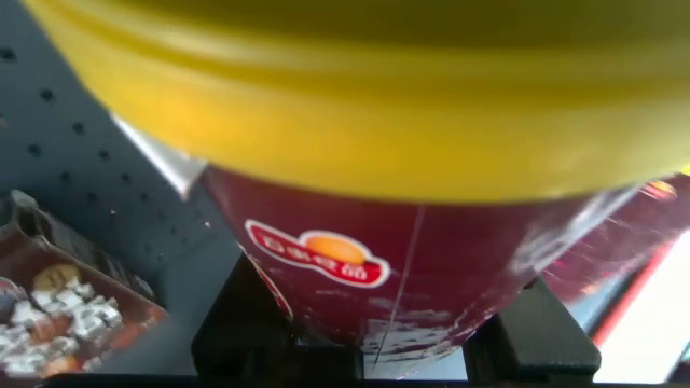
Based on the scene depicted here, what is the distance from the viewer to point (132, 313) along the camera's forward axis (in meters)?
0.277

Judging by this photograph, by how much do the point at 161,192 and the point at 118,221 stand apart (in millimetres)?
36

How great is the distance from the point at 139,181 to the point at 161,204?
0.030m

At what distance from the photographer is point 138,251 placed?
0.300 metres

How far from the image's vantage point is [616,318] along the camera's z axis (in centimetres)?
30.7

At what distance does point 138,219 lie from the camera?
28.2 cm

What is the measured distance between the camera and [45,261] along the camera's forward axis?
0.200 meters

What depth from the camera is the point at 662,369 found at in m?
0.398

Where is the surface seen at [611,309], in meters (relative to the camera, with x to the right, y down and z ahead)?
(0.229, 0.095, 0.307)

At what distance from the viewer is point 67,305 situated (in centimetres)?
22.7

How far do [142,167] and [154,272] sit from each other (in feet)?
0.381

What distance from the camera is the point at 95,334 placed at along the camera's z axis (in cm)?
26.1

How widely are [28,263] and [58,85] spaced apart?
0.320ft

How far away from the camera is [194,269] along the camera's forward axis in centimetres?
33.3

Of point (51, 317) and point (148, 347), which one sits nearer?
point (51, 317)

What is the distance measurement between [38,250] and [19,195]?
0.123 ft

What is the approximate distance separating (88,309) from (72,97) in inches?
5.47

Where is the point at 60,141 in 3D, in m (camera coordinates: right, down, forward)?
(-0.168, -0.034, 0.214)

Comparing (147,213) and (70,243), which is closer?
(70,243)

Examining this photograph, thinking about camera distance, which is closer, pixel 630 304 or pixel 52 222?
pixel 52 222

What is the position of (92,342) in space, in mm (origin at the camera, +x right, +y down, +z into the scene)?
(-185, 105, 264)
